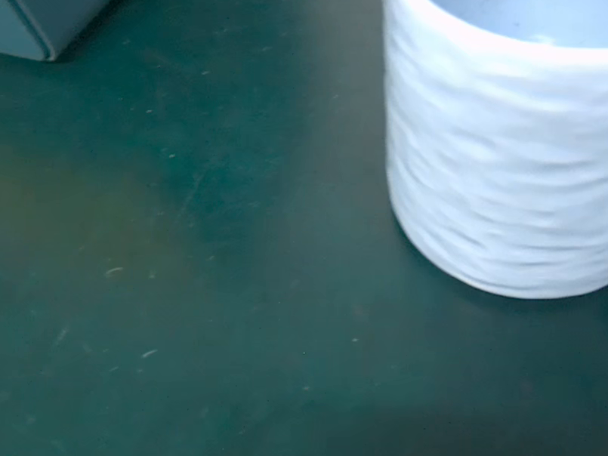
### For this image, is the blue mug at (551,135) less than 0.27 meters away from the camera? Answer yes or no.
Yes.

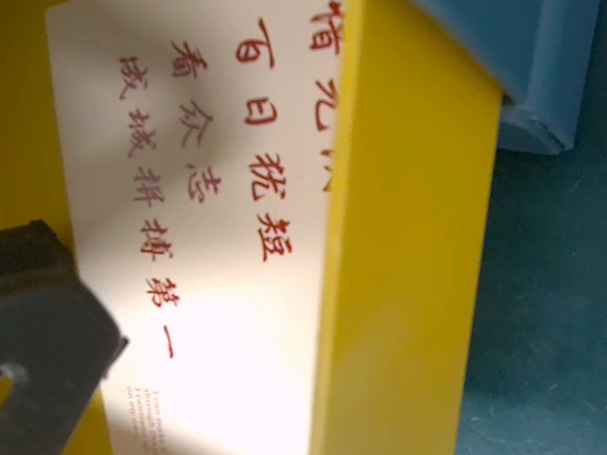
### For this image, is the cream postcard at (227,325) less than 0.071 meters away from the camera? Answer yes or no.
No.

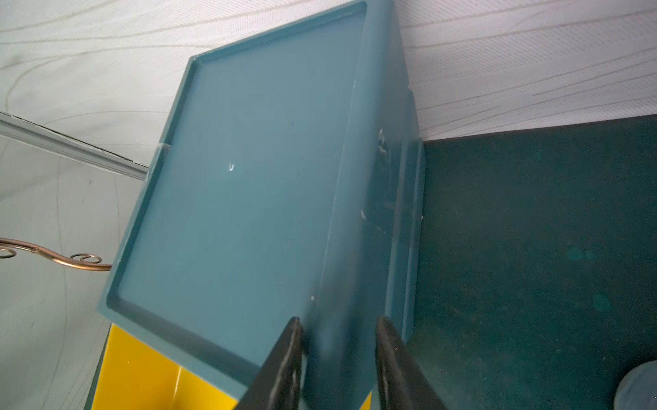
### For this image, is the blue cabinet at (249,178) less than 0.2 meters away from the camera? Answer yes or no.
Yes.

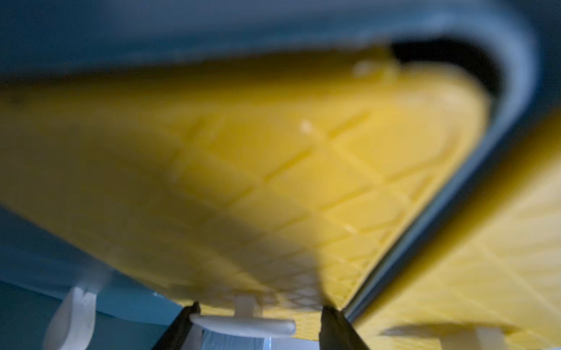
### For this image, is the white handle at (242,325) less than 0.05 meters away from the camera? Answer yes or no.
No.

